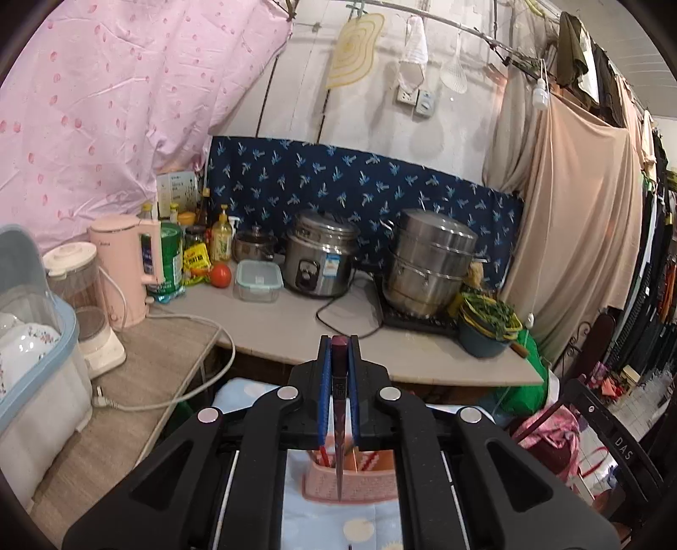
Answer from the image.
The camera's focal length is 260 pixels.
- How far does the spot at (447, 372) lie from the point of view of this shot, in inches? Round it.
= 26
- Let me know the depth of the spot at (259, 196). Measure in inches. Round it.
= 42
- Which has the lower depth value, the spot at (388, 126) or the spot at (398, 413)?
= spot at (398, 413)
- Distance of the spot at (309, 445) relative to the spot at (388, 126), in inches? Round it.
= 48
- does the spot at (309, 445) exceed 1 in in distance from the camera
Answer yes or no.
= Yes.
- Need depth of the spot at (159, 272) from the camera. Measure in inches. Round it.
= 20
